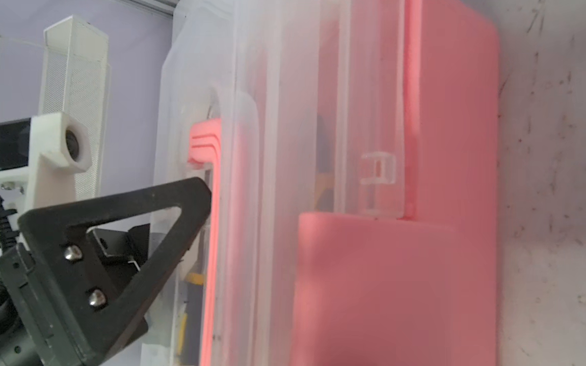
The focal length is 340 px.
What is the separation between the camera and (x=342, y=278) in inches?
3.88

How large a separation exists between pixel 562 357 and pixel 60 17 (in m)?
0.834

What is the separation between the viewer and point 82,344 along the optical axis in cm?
12.6

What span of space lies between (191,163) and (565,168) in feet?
0.547

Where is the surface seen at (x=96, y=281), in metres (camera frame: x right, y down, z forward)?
(-0.089, 0.041, 0.141)

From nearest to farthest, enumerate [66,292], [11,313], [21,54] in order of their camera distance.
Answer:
[66,292] → [11,313] → [21,54]

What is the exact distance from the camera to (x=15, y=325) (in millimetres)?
158

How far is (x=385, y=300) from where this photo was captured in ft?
0.335

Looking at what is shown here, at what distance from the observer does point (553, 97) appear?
16.7 cm

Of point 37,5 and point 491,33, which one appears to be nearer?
point 491,33

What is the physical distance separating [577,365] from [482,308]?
1.36 inches

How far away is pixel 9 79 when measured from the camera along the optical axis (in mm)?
567

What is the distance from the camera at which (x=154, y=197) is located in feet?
0.515

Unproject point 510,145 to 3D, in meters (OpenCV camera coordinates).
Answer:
(0.099, -0.015, 0.177)

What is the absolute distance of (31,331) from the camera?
13.1 centimetres

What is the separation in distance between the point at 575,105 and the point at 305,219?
131 millimetres

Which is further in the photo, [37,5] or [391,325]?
[37,5]

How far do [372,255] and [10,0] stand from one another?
2.664ft

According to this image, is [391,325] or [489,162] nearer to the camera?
[391,325]

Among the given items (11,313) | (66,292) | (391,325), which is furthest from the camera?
(11,313)

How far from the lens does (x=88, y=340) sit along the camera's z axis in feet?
0.415

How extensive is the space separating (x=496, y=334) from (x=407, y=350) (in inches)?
3.58

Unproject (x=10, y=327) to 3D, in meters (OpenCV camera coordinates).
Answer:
(-0.150, 0.071, 0.158)
